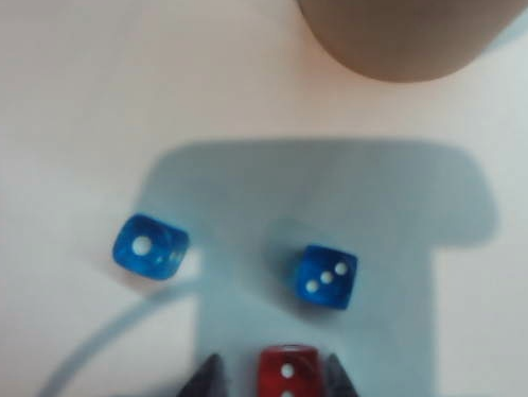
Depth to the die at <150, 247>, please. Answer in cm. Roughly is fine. 10 cm.
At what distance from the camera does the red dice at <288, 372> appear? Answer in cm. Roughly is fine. 10 cm.
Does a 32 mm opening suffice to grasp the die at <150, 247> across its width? Yes.
